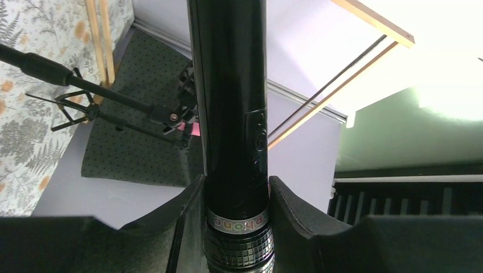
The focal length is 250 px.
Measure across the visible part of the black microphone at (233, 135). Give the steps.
Real size: about 3.1 cm
Edges: (202, 137), (266, 134)
Size in the image = sqrt((266 - 202)^2 + (137 - 134)^2) = 64 px
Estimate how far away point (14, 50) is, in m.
0.256
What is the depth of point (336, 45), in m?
0.736
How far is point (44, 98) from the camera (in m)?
0.474
